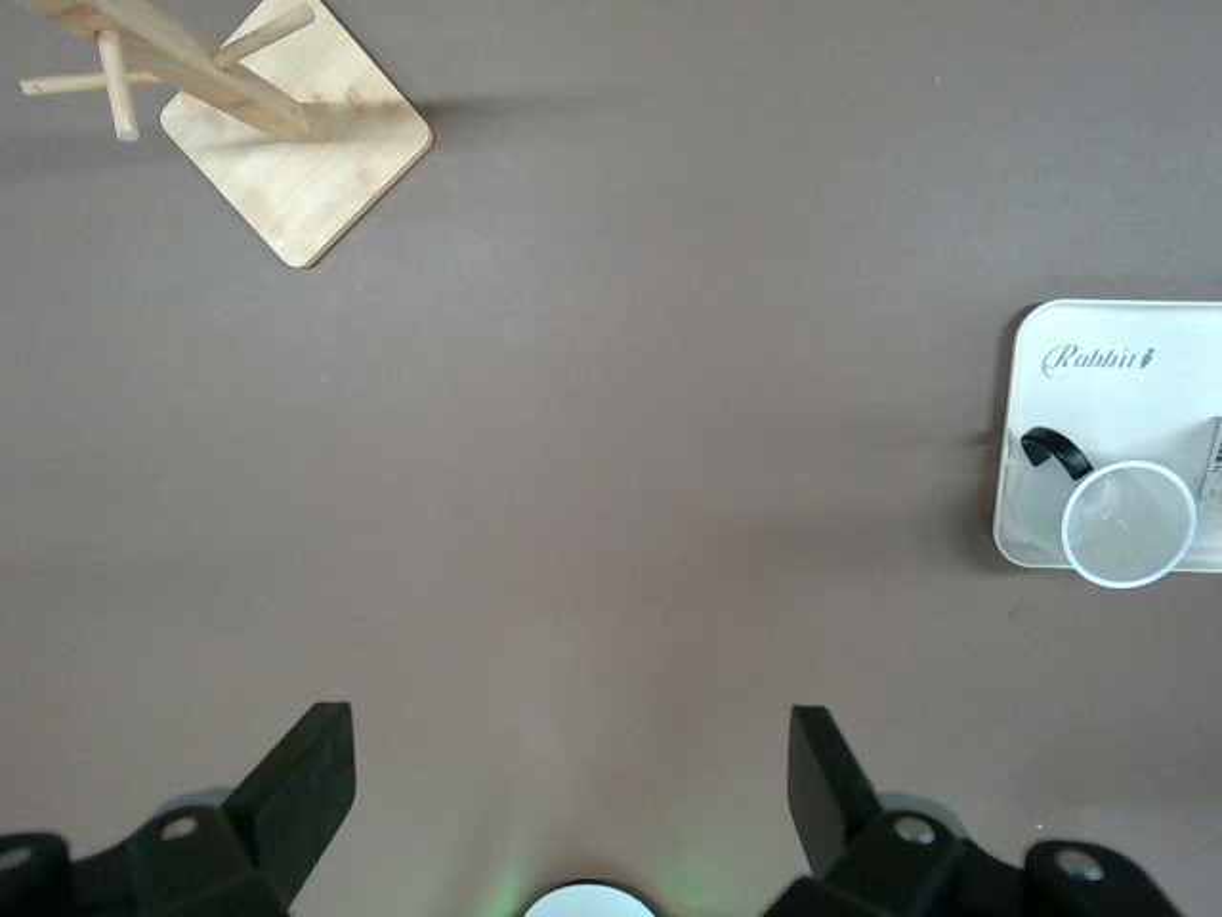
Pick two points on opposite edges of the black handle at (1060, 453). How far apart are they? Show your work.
True size ≈ 5.2 cm
Edge pixels: (1023, 440), (1091, 465)
Size in pixels = √((1091 − 1023)² + (465 − 440)²) = 72 px
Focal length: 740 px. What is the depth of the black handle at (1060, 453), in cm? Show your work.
Distance = focal length × true size / size in pixels = 740 × 5.2 / 72 = 53.4 cm
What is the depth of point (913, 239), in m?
0.585
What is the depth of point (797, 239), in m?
0.589
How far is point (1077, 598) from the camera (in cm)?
63.5
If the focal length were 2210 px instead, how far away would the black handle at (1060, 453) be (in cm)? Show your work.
Distance = focal length × true size / size in pixels = 2210 × 5.2 / 72 = 159.6 cm
